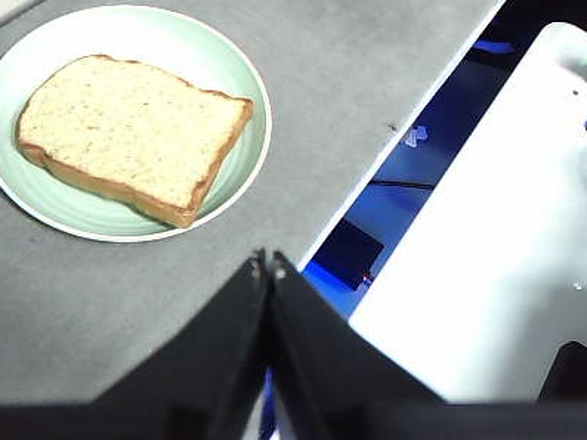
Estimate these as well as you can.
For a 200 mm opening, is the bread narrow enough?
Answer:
yes
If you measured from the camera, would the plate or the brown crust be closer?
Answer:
the brown crust
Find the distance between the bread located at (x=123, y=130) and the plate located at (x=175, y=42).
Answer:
99 mm
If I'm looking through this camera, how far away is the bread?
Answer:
459 mm
